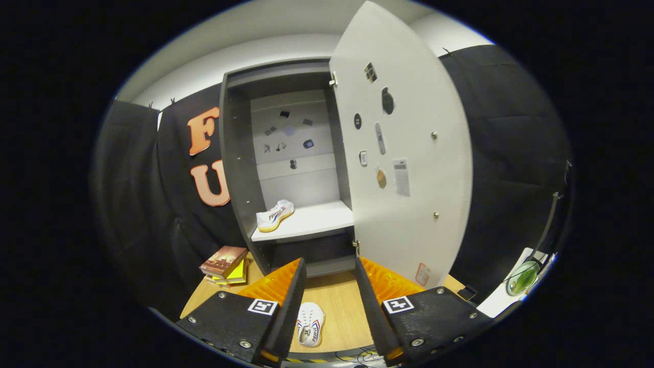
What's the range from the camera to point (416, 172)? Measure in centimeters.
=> ~18.9 cm.
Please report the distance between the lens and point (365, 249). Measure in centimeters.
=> ~43.8 cm.
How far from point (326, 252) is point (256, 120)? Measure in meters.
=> ~0.710 m.
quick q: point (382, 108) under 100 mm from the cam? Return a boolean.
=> False
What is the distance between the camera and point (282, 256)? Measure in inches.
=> ~24.6 in.
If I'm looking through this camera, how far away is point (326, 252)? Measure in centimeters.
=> ~63.7 cm.
